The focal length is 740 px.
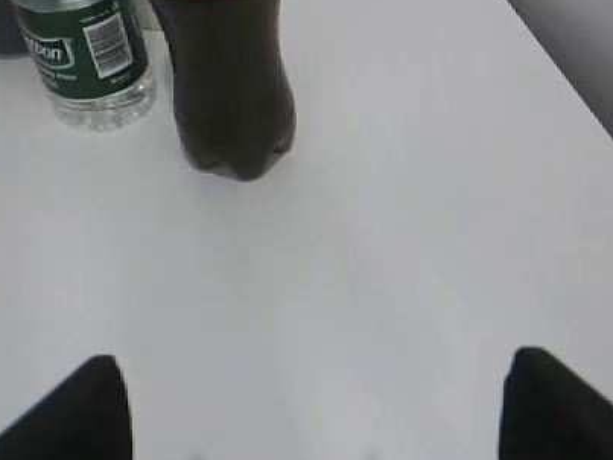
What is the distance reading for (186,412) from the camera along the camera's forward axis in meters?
0.283

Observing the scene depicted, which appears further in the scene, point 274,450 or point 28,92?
point 28,92

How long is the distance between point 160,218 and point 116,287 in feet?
0.133

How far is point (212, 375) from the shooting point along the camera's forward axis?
0.291m

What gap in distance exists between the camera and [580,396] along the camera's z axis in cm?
9.9

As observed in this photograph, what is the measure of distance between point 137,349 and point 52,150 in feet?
0.424

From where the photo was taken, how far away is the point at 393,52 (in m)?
0.416

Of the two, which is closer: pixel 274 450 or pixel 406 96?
pixel 274 450

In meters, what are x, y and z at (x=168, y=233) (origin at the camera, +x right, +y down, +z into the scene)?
(-0.063, 0.002, 0.339)

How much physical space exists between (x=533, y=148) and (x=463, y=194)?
0.156 feet

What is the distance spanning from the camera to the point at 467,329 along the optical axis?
300 millimetres

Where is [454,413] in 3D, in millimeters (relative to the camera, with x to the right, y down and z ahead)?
(56, 69, 278)

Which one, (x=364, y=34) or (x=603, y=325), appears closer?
(x=603, y=325)

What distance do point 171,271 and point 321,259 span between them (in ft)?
0.215

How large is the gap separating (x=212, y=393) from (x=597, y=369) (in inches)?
5.87

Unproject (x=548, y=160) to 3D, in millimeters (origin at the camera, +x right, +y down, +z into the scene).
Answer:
(116, -33, 358)

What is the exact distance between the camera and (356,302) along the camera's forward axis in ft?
1.020

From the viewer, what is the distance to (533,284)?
313mm

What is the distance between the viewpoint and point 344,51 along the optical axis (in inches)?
16.51

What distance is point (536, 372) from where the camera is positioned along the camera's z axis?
0.348ft

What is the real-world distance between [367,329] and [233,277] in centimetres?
6.3
